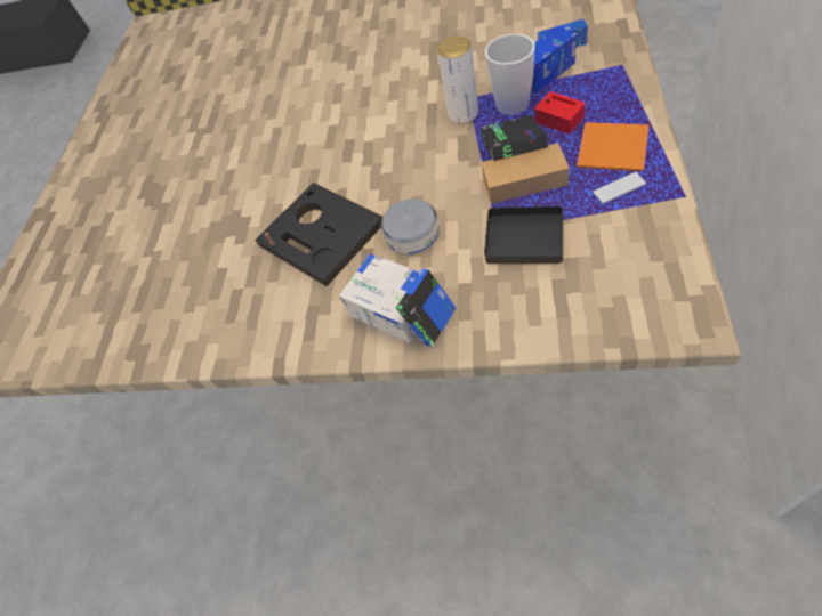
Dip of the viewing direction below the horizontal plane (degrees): 56
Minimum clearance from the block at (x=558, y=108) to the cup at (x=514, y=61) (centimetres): 2.7
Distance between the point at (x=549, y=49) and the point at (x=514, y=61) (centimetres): 6.3
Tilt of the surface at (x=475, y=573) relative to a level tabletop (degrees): 0
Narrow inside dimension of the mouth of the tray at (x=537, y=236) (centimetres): 8.8
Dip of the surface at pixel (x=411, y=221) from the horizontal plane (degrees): 0
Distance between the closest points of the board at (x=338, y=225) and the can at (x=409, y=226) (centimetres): 0.9
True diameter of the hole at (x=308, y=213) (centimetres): 4.4
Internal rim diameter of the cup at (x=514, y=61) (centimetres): 7.2
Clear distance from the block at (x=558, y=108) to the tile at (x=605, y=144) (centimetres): 1.1
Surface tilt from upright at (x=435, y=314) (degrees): 22
